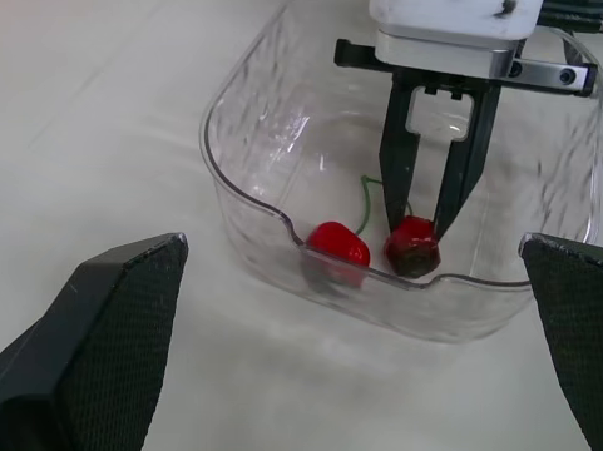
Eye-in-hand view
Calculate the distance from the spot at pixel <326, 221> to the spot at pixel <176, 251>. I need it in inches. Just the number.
6.4
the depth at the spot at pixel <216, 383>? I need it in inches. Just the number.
8.2
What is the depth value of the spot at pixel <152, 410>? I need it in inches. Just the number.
3.2
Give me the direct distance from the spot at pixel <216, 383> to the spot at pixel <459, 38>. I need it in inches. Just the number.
6.3
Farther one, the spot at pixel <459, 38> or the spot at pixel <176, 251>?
spot at pixel <459, 38>
